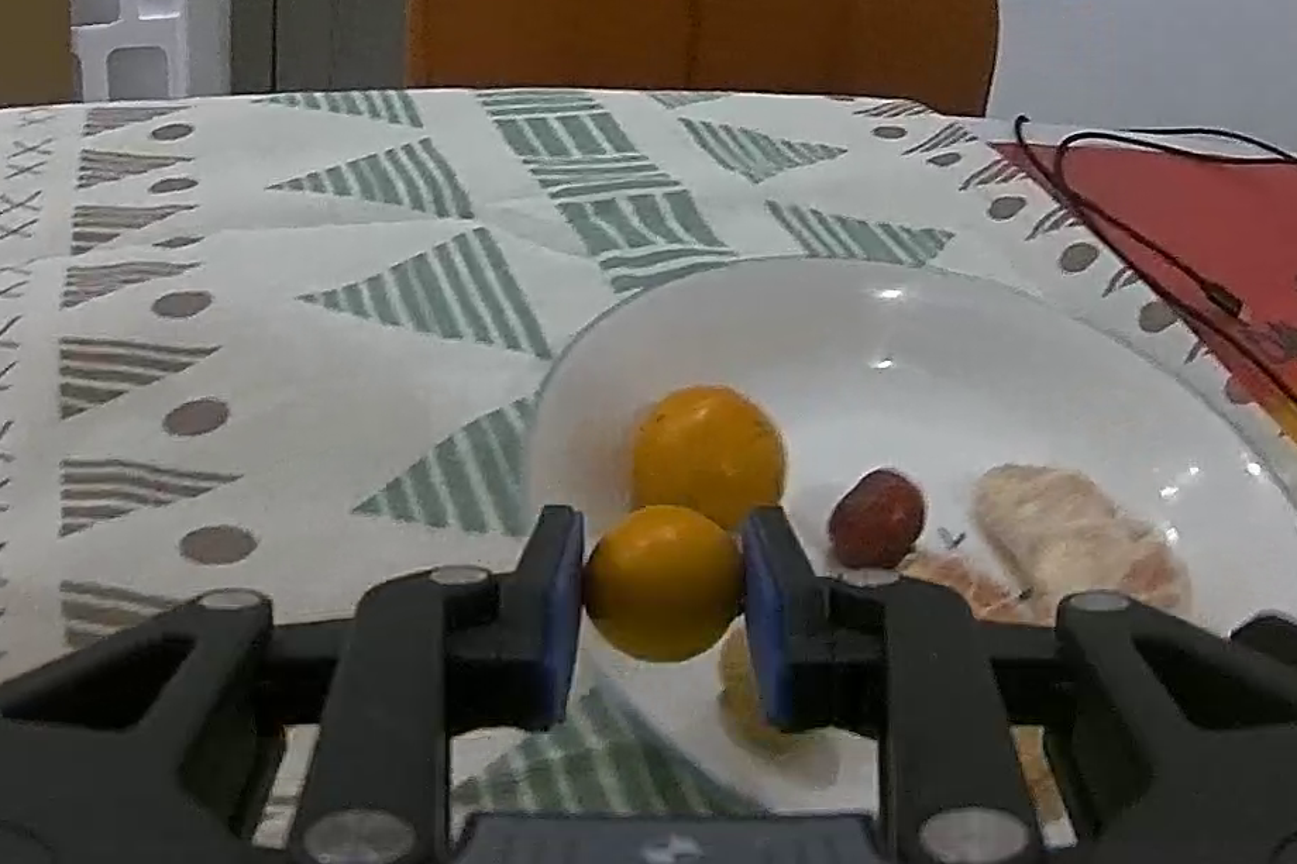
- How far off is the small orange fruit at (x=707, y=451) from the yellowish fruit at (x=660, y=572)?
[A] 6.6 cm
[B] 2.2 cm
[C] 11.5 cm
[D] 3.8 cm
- [C]
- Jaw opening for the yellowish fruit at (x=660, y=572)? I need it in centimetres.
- 2.0 cm
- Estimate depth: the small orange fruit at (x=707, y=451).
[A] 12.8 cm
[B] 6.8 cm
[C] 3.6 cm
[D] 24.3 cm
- [D]
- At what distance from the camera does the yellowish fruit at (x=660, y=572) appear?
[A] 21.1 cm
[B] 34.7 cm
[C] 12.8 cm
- [C]
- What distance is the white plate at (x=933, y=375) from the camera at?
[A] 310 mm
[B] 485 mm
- [A]
